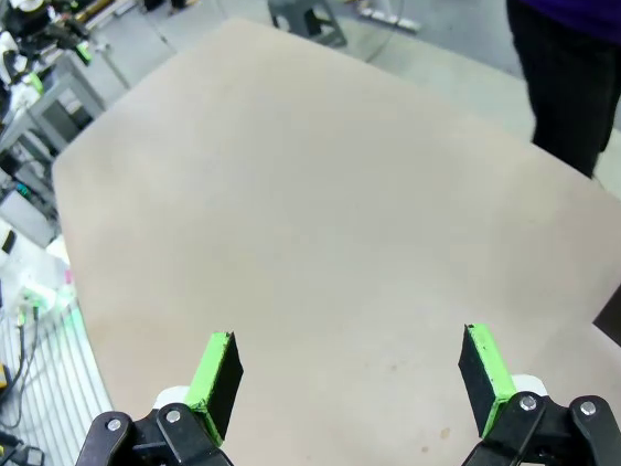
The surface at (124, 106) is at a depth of 0.860 m.
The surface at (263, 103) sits 0.654 m from the camera.
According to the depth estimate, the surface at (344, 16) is 2.474 m from the camera.
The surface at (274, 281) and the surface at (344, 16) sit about 2.552 m from each other.
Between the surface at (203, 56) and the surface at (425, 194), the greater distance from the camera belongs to the surface at (203, 56).
